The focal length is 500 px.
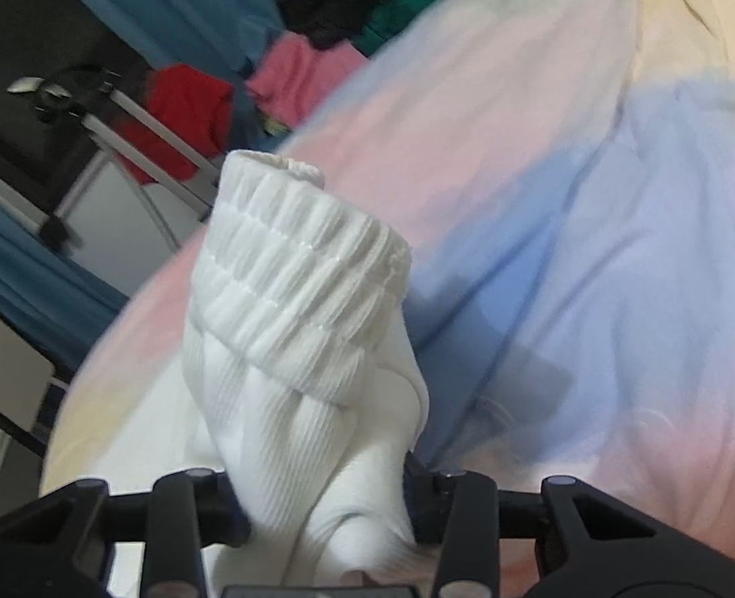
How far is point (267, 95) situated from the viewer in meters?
1.341

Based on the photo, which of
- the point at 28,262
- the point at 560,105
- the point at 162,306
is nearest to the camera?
the point at 560,105

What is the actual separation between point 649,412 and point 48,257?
206.1cm

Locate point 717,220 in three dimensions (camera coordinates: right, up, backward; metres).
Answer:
(0.158, 0.038, -0.185)

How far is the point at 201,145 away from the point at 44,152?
0.854 metres

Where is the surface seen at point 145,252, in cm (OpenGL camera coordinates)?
(-88.1, 19.8, -187.0)

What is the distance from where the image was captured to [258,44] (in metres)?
1.417

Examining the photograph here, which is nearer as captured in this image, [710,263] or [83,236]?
[710,263]

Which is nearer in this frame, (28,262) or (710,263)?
(710,263)

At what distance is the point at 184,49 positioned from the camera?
1.417m

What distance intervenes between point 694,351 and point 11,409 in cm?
167.7

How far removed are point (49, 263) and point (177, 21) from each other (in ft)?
3.465

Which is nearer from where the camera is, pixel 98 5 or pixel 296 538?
pixel 296 538

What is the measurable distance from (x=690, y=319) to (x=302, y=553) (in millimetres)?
165

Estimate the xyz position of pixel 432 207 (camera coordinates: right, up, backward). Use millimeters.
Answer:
(45, 64, -347)

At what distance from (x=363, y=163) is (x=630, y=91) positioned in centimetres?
25.1

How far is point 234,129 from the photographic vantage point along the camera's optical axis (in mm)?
1424

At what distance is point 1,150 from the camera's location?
5.171 feet

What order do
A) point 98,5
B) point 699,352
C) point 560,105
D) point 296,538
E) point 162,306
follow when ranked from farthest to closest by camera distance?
point 98,5, point 162,306, point 560,105, point 699,352, point 296,538

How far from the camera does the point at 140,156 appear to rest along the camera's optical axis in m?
1.135

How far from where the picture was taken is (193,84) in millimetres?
1232

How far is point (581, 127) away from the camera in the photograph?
0.288m

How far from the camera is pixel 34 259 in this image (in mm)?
1679
